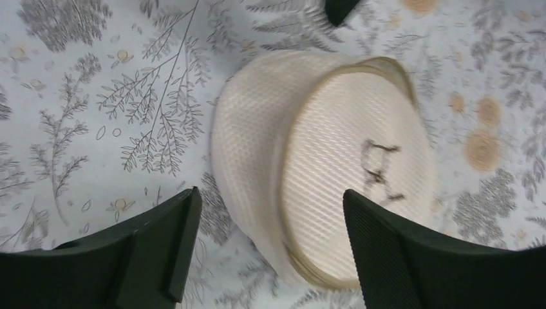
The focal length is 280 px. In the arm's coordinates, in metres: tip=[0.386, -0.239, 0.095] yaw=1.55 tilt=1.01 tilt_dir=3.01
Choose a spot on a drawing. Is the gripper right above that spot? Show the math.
Drawing: at (63, 22)
Where the gripper would land: (258, 192)
Gap right in the picture ~ -0.151 m
Gap up in the picture ~ 0.130 m
Picture right, in the arm's axes = (cos(yaw), sin(yaw)) = (cos(1.55), sin(1.55)) = (0.021, 1.000)
Picture up, in the arm's axes = (-sin(yaw), cos(yaw)) = (-1.000, 0.021)
Move = gap right * picture right + gap up * picture up = -0.151 * (0.021, 1.000) + 0.130 * (-1.000, 0.021) = (-0.133, -0.148) m
New position = tip + move = (0.386, -0.239) + (-0.133, -0.148) = (0.253, -0.387) m
Distance to move = sqrt((-0.133)**2 + (-0.148)**2) = 0.199 m
Lined up (within 0.02 m)? 0.199 >= 0.02, so no
